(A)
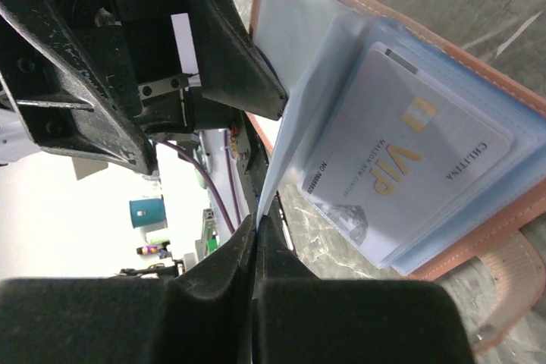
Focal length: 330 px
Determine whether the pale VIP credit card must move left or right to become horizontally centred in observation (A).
Left

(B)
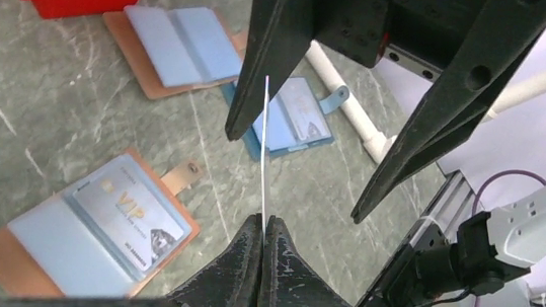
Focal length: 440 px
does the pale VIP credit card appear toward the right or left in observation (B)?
Left

